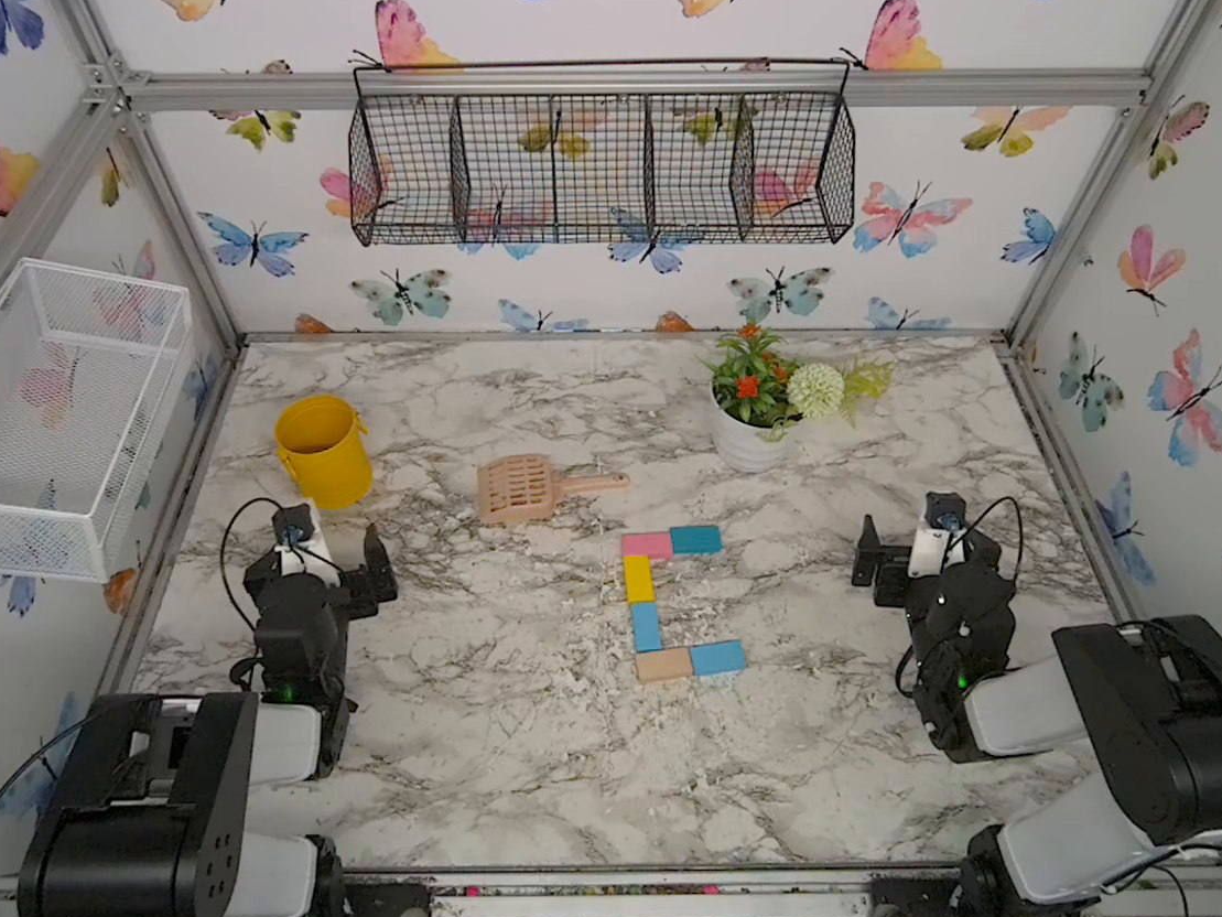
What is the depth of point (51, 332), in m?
0.815
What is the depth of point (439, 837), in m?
0.808
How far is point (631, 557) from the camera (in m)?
0.996
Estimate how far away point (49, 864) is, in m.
0.428
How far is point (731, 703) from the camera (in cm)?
89.1
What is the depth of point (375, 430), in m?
1.139
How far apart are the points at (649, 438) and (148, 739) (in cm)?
72.7
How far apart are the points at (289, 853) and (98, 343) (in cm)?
51.5
